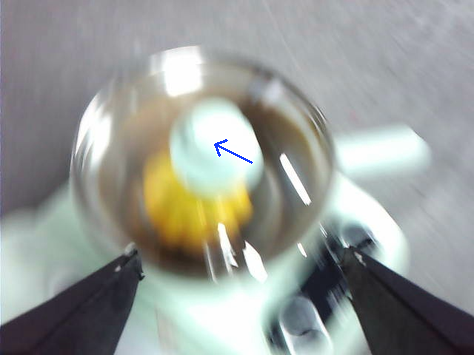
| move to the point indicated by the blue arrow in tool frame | 1.4 cm to the left, 2.9 cm up and 5.3 cm forward |
